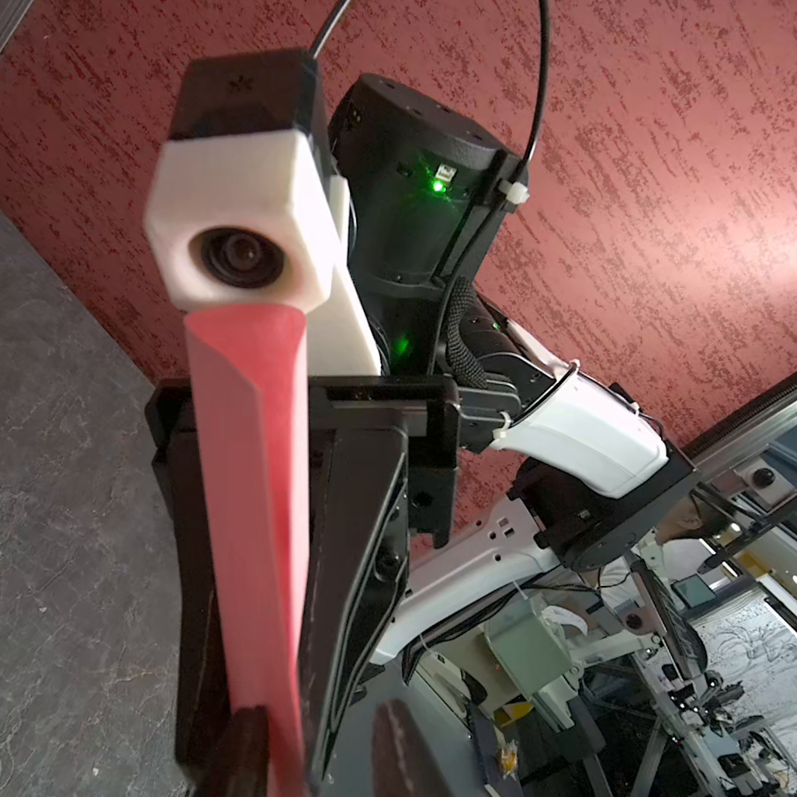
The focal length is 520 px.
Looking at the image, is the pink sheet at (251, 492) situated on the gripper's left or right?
left

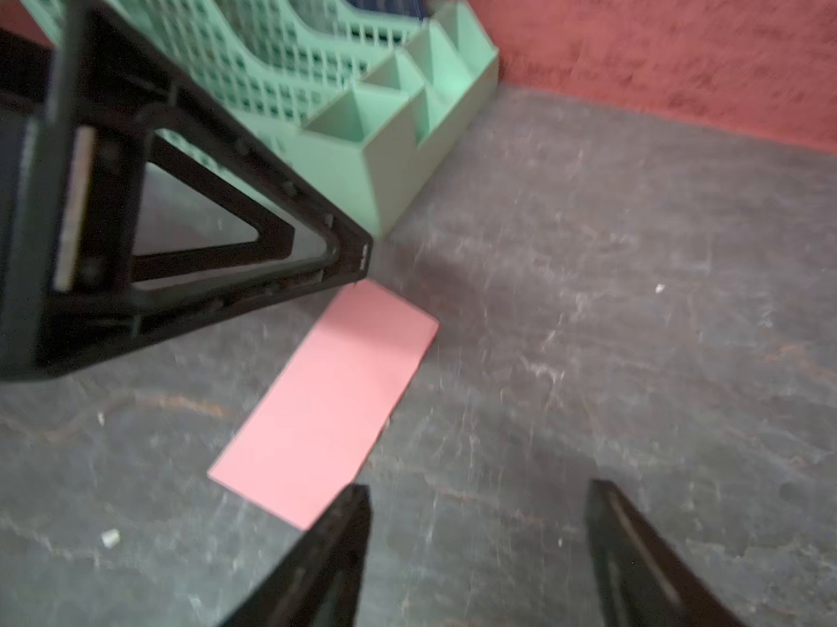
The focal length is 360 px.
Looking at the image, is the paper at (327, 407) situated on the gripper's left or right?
left

